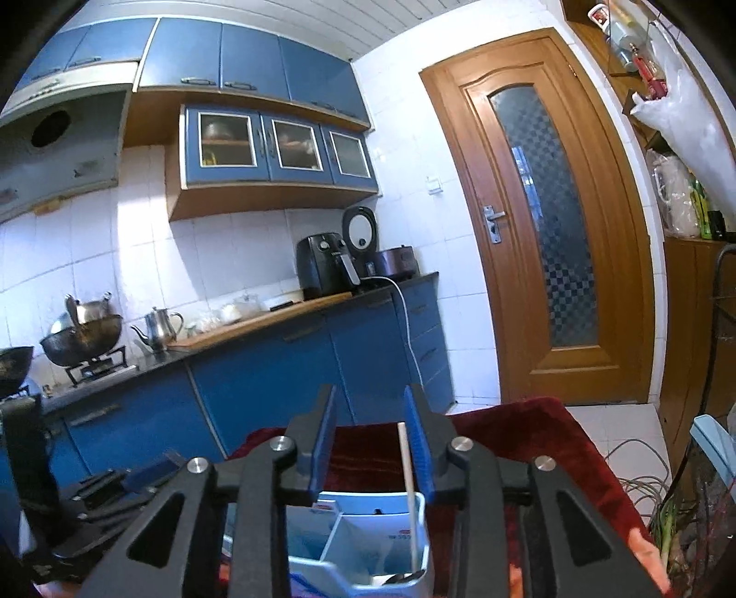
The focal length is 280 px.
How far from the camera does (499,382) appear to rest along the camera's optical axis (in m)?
1.36

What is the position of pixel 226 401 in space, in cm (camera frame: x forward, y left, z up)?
(64.6, 37.0, -21.3)

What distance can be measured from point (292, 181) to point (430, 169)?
723 mm

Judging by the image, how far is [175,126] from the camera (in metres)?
0.76

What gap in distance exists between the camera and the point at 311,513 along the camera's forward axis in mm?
188

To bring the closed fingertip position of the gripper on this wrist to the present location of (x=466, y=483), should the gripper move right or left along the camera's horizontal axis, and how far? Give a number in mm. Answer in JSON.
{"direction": "right", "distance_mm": 25}

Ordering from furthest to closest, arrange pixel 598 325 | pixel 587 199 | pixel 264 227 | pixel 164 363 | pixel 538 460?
pixel 264 227 → pixel 598 325 → pixel 587 199 → pixel 164 363 → pixel 538 460

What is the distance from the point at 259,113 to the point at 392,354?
1240mm

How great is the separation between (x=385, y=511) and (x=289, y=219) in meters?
1.49

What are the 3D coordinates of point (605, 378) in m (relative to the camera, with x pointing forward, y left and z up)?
(0.969, -1.127, -0.282)

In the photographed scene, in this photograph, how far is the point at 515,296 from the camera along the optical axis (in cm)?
121.1

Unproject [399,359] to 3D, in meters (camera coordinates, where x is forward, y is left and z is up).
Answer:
(1.208, -0.131, -0.173)

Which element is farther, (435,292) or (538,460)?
(435,292)

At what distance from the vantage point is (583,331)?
3.417 ft

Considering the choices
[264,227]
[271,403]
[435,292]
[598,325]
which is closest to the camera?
[271,403]

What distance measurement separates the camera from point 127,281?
80.4 cm

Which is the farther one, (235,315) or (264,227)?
(264,227)

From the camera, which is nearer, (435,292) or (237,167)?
(237,167)

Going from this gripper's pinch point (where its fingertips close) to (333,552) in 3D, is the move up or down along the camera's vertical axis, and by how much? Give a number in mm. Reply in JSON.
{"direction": "down", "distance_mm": 129}

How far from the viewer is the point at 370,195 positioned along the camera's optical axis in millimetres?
1560

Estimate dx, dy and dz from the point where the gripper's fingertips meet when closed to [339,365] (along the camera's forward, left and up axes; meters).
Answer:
(0.825, 0.102, -0.119)

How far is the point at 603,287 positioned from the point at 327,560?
4.498 feet

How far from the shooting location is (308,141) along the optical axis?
1.16 m

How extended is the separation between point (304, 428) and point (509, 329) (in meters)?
1.38

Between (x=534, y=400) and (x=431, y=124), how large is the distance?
1.44 meters

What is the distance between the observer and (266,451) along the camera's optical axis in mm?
73

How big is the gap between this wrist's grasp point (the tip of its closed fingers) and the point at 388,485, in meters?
0.25
